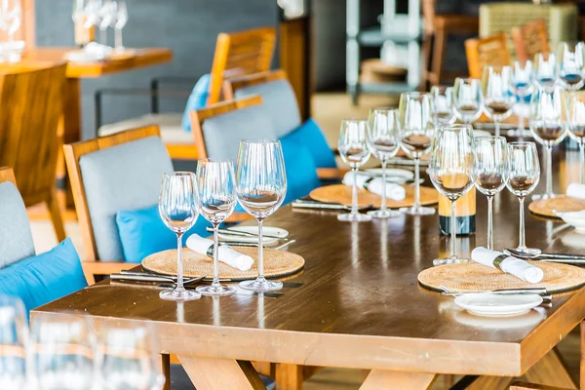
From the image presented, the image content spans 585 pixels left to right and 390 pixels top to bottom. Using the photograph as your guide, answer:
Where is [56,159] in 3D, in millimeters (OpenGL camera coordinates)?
(-943, 142, -5731)

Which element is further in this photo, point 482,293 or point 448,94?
point 448,94

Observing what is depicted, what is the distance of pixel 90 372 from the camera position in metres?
1.34

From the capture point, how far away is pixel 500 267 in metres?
2.51

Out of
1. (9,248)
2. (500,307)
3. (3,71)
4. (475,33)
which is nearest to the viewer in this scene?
(500,307)

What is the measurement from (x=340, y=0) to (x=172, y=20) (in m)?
5.12

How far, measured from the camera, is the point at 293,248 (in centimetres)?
288

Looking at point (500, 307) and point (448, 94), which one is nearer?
point (500, 307)

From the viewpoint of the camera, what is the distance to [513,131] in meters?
4.98

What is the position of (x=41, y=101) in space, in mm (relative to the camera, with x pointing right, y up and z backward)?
(-956, 354, -5472)

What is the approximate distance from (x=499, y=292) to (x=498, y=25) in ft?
26.5

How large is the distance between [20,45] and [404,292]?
211 inches

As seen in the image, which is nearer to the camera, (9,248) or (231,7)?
(9,248)

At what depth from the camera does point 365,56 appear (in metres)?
14.2

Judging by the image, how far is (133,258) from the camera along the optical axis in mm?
3401

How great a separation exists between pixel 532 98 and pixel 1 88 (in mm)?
2337

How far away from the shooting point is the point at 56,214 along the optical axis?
5.88 meters

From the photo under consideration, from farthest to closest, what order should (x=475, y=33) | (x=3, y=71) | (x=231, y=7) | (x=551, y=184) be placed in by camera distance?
(x=475, y=33)
(x=231, y=7)
(x=3, y=71)
(x=551, y=184)

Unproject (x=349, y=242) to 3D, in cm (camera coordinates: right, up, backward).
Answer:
(12, -10, -295)

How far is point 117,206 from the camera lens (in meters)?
3.43

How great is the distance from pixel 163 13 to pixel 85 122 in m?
0.95

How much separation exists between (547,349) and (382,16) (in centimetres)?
1157

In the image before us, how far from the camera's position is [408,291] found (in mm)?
2438
